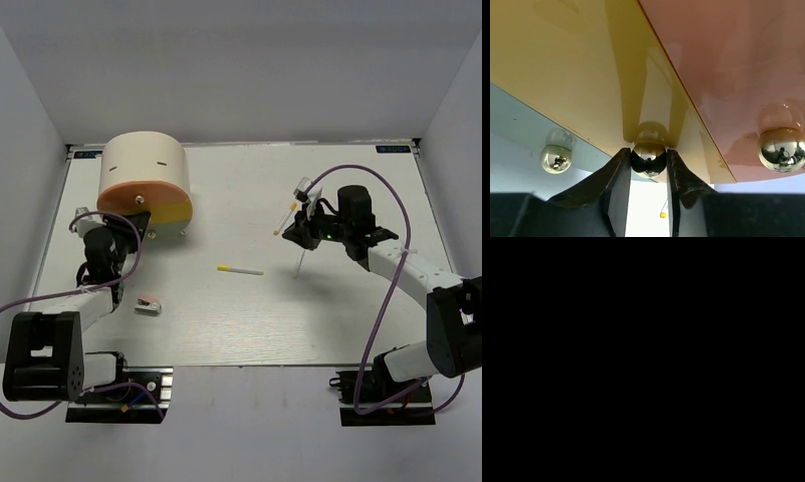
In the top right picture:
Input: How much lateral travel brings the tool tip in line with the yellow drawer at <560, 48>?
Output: left: 3.0cm
